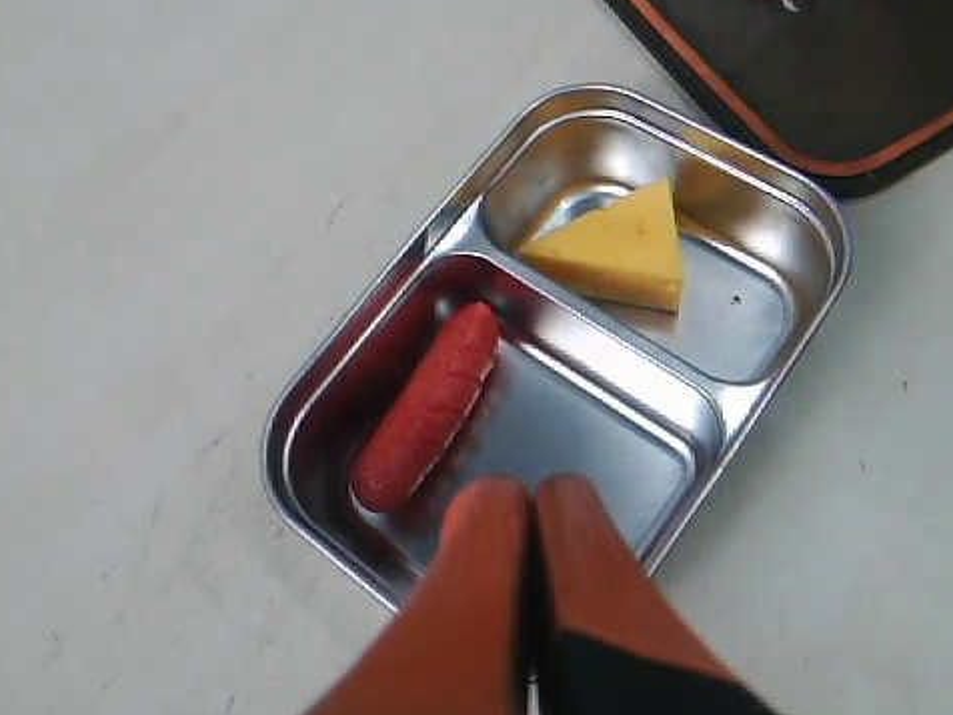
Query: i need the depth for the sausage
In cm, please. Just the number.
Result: 39.8
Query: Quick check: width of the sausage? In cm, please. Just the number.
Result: 3.0
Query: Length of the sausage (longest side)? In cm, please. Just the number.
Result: 9.6
